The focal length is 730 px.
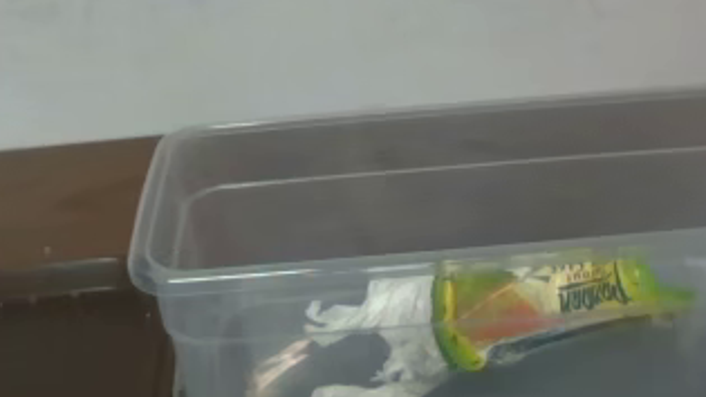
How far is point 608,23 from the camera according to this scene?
61.9cm

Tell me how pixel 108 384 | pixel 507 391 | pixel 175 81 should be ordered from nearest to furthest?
pixel 507 391 → pixel 108 384 → pixel 175 81

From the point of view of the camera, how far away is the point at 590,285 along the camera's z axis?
0.901 feet

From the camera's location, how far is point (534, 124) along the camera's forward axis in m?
0.369

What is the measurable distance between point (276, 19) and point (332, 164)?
255mm

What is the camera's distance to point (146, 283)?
251 mm

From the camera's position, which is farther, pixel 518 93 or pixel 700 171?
pixel 518 93

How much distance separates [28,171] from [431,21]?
1.121 feet

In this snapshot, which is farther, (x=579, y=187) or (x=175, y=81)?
(x=175, y=81)

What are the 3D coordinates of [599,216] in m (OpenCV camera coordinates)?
(0.132, 0.010, 0.400)

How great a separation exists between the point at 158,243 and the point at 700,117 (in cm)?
27.8

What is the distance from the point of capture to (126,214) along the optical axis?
0.491m

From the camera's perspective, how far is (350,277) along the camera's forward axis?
25.2cm

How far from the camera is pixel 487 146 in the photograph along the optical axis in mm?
371

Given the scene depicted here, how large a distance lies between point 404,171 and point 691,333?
148 millimetres

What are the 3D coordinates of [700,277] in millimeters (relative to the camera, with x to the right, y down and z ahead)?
(128, 29, 276)

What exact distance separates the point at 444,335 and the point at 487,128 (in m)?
0.126

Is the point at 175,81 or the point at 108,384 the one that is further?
the point at 175,81

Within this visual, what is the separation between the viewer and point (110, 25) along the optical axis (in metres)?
0.561

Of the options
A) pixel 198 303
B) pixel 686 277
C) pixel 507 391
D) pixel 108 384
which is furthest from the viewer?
pixel 108 384

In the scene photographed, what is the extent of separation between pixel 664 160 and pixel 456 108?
117 millimetres

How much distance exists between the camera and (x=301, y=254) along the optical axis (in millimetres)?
379

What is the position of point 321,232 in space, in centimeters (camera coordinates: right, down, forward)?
(-1.7, 1.8, 37.6)
